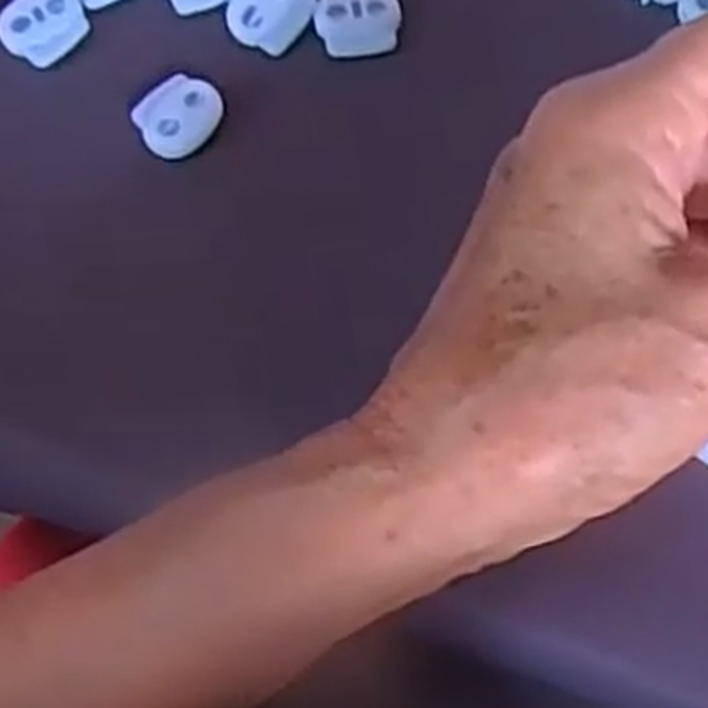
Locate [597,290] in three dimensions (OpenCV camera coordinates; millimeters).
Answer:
(44, -11, 227)

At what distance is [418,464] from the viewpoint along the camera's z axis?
222 mm

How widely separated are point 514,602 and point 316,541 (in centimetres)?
9.0

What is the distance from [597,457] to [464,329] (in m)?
0.033

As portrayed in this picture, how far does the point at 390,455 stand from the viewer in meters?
0.223

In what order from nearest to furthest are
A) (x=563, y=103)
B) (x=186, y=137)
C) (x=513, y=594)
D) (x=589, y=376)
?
(x=589, y=376) < (x=563, y=103) < (x=513, y=594) < (x=186, y=137)

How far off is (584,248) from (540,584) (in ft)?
0.326

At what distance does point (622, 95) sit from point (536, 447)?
0.070 meters

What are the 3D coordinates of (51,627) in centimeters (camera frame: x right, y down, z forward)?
(-5.6, 5.0, 23.0)

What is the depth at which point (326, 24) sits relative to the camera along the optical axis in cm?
33.7

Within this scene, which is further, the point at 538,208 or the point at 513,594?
the point at 513,594

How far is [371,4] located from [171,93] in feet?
0.189

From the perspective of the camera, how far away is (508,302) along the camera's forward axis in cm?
22.8

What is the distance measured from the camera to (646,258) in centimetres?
23.1

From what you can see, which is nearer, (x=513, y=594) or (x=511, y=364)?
(x=511, y=364)

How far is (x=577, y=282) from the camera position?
228 mm

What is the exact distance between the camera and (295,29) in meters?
0.337

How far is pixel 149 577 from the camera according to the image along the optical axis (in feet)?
0.739

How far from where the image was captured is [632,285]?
0.228 m

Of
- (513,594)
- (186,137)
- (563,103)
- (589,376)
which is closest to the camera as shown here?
(589,376)

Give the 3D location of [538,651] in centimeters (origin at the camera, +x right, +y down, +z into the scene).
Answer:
(4.4, 7.0, 29.3)

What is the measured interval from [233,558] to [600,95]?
0.109m
